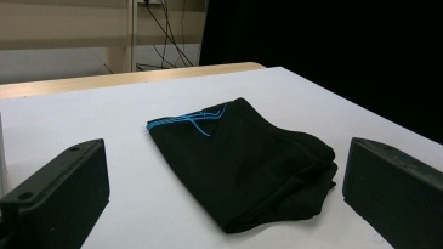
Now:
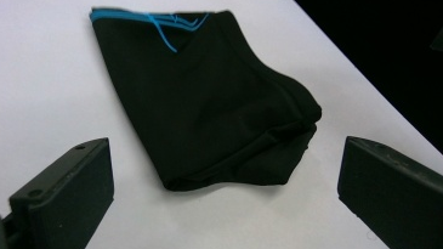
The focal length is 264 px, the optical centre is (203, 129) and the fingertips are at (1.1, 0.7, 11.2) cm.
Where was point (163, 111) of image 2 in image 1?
[210, 178]
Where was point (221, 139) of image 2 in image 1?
[257, 187]
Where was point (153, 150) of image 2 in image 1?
[209, 205]
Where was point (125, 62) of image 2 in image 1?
[177, 151]
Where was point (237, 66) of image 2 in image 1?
[257, 134]
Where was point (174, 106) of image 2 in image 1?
[217, 173]
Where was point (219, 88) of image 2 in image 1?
[247, 153]
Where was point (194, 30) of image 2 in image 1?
[219, 118]
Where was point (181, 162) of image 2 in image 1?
[231, 208]
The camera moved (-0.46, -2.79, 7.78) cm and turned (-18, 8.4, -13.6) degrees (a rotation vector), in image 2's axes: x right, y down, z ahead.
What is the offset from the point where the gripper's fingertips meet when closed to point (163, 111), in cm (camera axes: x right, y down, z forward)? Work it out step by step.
Match in image 1: (210, 178)
Lens distortion: small
Corrected for the turn = (210, 178) rotated by (18, -8.4, 13.6) degrees = (169, 91)
Disparity in y = 91 − 111 = -20 px
Pixels from centre = 91 − 129 = -38 px
Depth = (focal length × move down − pixels from centre × move ahead) / disparity = (264 × (-2.79) − (-38) × 7.78) / (-20) = (-736.56 − (-295.64)) / (-20) = -440.92 / (-20) = 22.0 cm
Right of the camera = (x − centre x) × depth / focal length = (163 − 203) × 22.0 / 264 = -3.3 cm
Down from the camera = (y − centre y) × depth / focal length = (111 − 129) × 22.0 / 264 = -1.5 cm
Offset = (right, down, depth) − fingertips = (-3.3, -1.5, 22.0) − (1.1, 0.7, 11.2) = (-4.4, -2.2, 10.8) cm
Between the fingers? no
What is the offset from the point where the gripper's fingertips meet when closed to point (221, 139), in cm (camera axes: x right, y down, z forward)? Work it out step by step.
Match in image 1: (257, 187)
Lens distortion: small
Corrected for the turn = (257, 187) rotated by (18, -8.4, 13.6) degrees = (212, 110)
Disparity in y = 110 − 139 = -29 px
Pixels from centre = 110 − 129 = -19 px
Depth = (focal length × move down − pixels from centre × move ahead) / disparity = (264 × (-2.79) − (-19) × 7.78) / (-29) = (-736.56 − (-147.82)) / (-29) = -588.74 / (-29) = 20.3 cm
Right of the camera = (x − centre x) × depth / focal length = (221 − 203) × 20.3 / 264 = 1.4 cm
Down from the camera = (y − centre y) × depth / focal length = (139 − 129) × 20.3 / 264 = 0.8 cm
Offset = (right, down, depth) − fingertips = (1.4, 0.8, 20.3) − (1.1, 0.7, 11.2) = (0.3, 0.1, 9.1) cm
Between the fingers? no
